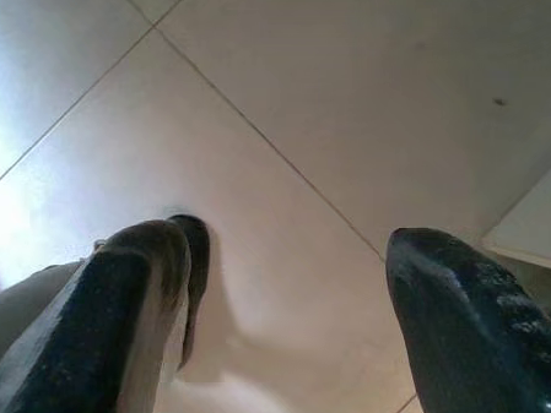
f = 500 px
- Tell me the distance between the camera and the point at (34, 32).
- About 58.8cm.
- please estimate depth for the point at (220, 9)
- 59.7cm or so.
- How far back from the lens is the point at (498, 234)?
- The point at (498, 234) sits about 61.6cm away.
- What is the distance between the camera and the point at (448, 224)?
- Depth: 63.6cm.
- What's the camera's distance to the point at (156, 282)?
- 7.4cm or so.
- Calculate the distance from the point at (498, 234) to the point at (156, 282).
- ~61.6cm
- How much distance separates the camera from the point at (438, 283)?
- 7.5cm or so.
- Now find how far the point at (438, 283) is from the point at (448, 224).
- The distance is about 59.5cm.
